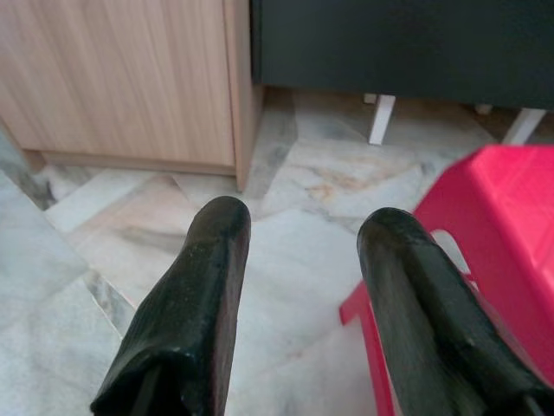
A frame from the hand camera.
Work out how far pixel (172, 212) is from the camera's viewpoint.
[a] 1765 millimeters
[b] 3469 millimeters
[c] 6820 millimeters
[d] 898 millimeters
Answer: [d]
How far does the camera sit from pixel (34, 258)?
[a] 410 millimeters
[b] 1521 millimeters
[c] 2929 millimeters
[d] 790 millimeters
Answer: [d]
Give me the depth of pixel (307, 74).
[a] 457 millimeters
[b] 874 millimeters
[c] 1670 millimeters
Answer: [b]
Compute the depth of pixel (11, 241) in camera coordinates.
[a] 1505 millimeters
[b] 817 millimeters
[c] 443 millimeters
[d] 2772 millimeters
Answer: [b]
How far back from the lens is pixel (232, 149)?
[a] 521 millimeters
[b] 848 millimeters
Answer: [b]
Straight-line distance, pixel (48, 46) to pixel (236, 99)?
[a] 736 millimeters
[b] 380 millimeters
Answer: [b]
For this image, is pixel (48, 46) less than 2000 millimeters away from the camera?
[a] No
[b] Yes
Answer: [b]
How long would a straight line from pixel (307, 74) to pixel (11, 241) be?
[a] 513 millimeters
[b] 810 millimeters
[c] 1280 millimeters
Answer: [b]
